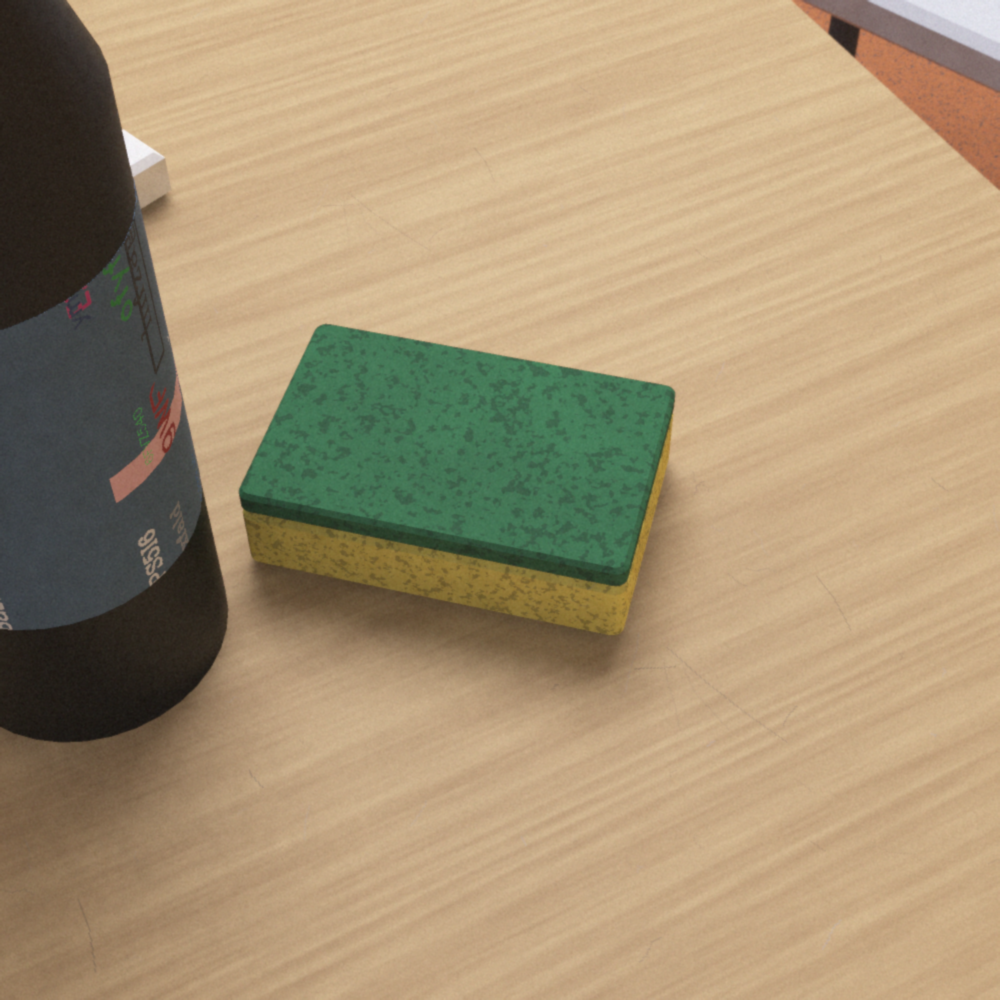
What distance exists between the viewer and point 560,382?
0.38m

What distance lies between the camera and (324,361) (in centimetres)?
38.0

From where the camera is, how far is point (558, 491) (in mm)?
354

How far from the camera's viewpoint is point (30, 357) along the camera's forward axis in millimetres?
264

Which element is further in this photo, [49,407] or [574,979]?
[574,979]

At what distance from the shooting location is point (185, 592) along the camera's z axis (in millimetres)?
332

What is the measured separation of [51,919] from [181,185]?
21.8cm

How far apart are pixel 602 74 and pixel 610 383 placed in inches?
5.96

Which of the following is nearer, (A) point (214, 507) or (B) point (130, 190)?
(B) point (130, 190)

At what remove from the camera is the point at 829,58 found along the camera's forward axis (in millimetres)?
493

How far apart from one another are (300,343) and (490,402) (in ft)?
0.23

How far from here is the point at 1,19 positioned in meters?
0.23

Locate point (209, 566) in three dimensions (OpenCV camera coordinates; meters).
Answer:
(-0.060, 0.014, 0.343)

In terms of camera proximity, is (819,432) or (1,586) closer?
(1,586)

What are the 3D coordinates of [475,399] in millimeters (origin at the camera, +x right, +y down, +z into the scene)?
(-5, -22, 372)

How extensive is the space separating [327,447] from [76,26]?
127 millimetres

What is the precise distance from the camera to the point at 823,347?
416 millimetres
